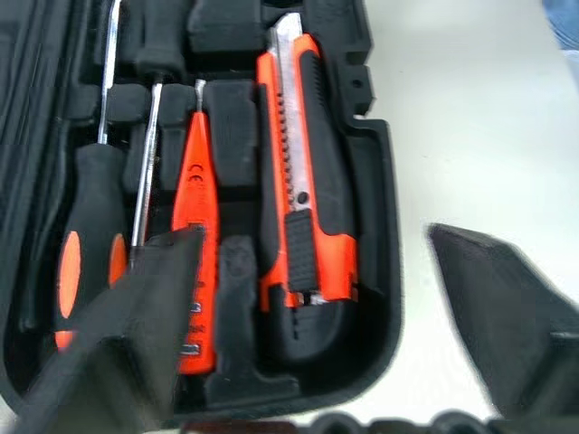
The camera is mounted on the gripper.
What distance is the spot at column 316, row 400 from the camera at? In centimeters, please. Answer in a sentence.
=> The spot at column 316, row 400 has a depth from the camera of 11.2 centimeters.
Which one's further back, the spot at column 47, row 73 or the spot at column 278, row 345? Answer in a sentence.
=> In this photo, of the spot at column 47, row 73 and the spot at column 278, row 345, the more distant one is the spot at column 47, row 73.
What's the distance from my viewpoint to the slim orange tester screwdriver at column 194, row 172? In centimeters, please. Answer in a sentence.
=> In camera coordinates, the slim orange tester screwdriver at column 194, row 172 has a depth of 14.6 centimeters.
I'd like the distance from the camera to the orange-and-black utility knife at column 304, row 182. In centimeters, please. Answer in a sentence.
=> The estimated depth of the orange-and-black utility knife at column 304, row 182 from the camera is 14.1 centimeters.
